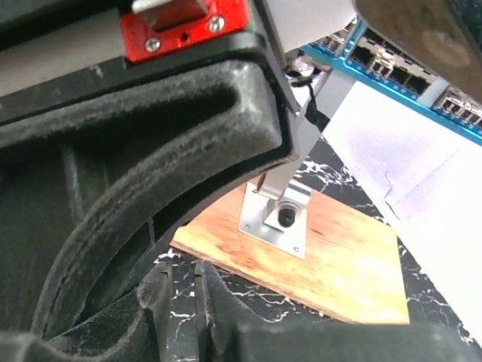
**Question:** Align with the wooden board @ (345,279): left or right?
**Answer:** right

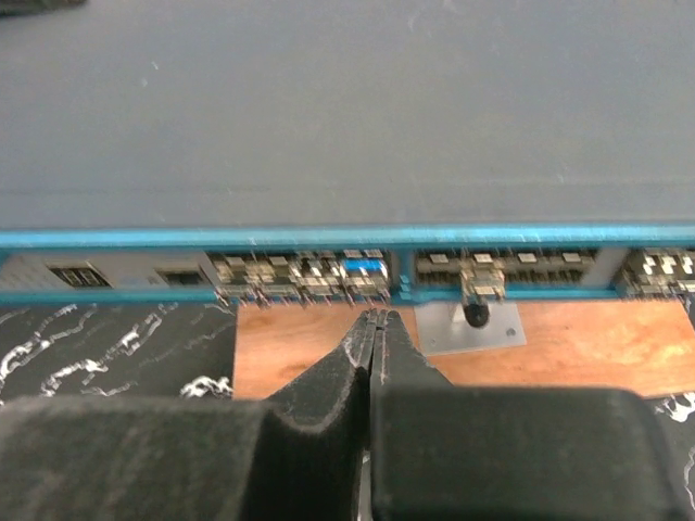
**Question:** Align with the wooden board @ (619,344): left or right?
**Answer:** right

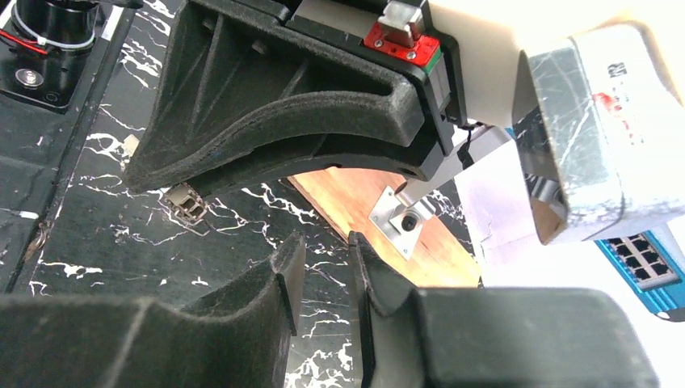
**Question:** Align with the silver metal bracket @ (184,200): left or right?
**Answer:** left

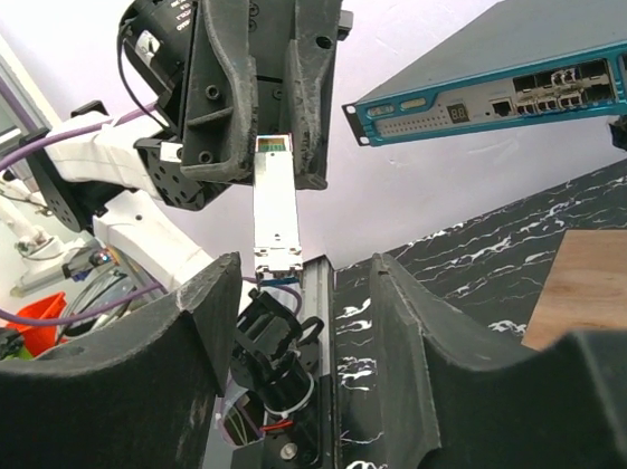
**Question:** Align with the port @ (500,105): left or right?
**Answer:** right

